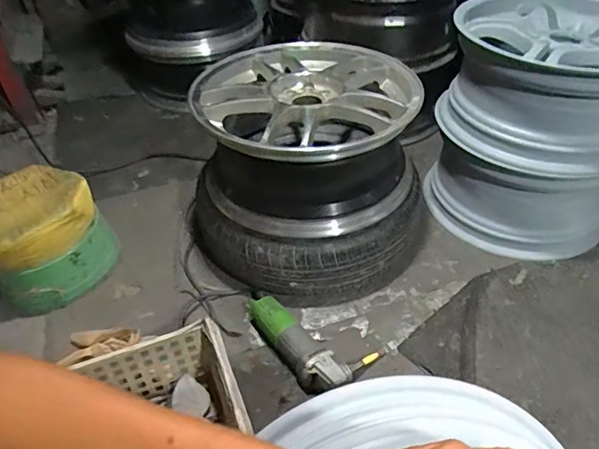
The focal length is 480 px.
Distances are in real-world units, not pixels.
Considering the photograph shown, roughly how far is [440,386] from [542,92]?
732mm

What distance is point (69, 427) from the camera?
0.266m

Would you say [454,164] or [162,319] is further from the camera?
[454,164]

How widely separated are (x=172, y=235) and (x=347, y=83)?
0.541 m

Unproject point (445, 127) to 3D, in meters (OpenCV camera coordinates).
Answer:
(0.348, -0.230, 1.118)

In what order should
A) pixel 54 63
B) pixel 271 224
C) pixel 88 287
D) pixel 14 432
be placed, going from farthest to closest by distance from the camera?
1. pixel 54 63
2. pixel 88 287
3. pixel 271 224
4. pixel 14 432

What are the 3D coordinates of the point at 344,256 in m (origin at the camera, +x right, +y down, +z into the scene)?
(0.087, 0.062, 0.920)

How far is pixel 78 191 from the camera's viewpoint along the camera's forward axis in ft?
3.369

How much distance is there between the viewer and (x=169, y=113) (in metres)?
1.672

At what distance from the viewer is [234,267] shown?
0.996 meters

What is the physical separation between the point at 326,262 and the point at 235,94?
39.9cm

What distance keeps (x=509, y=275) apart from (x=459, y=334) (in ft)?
0.696

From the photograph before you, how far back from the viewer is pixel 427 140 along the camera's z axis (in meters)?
1.433

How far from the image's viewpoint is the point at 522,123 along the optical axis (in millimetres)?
1006

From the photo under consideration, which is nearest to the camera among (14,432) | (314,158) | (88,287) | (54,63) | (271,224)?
(14,432)

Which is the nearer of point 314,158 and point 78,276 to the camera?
point 314,158

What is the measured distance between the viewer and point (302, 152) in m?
0.817

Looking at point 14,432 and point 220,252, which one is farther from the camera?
point 220,252

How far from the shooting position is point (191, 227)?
1162 millimetres

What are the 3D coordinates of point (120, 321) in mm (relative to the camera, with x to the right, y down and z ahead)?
(-366, 198, 1004)

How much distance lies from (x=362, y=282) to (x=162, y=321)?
1.367 ft

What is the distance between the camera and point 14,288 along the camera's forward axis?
0.992 m

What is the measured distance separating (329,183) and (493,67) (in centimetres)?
44.6
